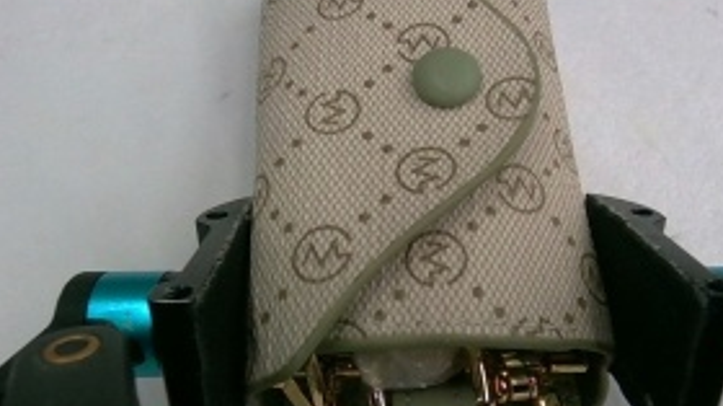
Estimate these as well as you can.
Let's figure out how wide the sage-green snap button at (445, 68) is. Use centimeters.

1.0 centimeters

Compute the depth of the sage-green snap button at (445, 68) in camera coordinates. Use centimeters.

8.6 centimeters

